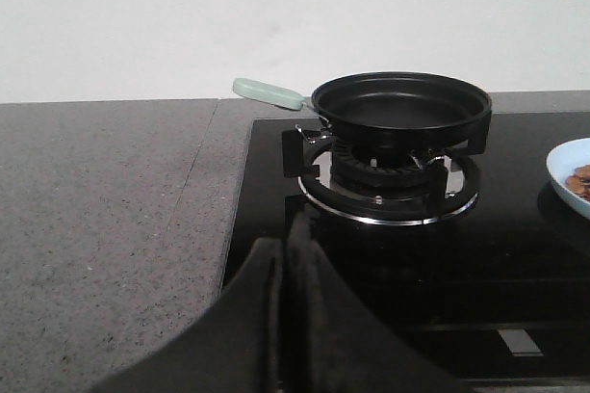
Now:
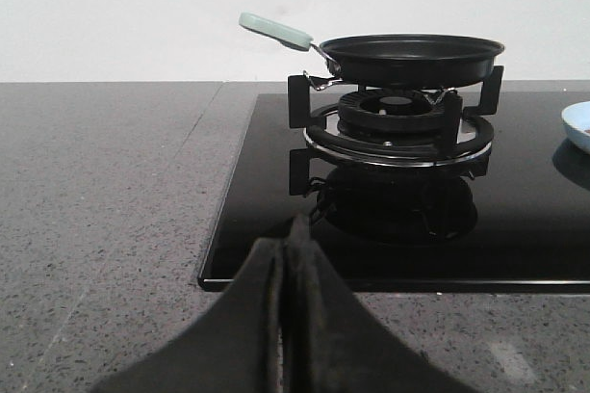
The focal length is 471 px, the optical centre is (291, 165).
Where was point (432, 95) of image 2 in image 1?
[420, 157]
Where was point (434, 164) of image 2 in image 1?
[422, 222]
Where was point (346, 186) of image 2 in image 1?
[338, 251]
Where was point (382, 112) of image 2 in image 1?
[373, 162]
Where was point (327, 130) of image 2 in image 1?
[320, 178]
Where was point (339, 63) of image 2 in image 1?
[331, 122]
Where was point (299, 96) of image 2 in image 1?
[293, 149]
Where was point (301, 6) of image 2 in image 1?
[294, 25]
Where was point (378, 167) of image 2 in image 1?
[368, 225]
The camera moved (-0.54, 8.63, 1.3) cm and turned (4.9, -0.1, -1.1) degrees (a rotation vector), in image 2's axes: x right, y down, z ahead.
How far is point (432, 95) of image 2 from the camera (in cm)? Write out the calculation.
Match in image 1: (420, 157)
Lens distortion: small
Without the rotation = (420, 157) rotated by (-4.9, 0.1, 1.1) degrees = (421, 200)
Shift in y = 200 - 95 = 105 px
Pixels from centre = 200 - 165 = 35 px
Depth = (focal length * move down - pixels from centre * move ahead) / shift = (471 * 8.63 - 35 * 1.3) / 105 = (4064.73 - 45.5) / 105 = 4019.23 / 105 = 38.3 cm
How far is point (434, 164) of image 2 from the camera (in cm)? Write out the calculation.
Match in image 1: (422, 222)
Lens distortion: small
Without the rotation = (422, 222) rotated by (-4.9, 0.1, 1.1) degrees = (423, 266)
Shift in y = 266 - 164 = 102 px
Pixels from centre = 266 - 165 = 101 px
Depth = (focal length * move down - pixels from centre * move ahead) / shift = (471 * 8.63 - 101 * 1.3) / 102 = (4064.73 - 131.3) / 102 = 3933.43 / 102 = 38.6 cm
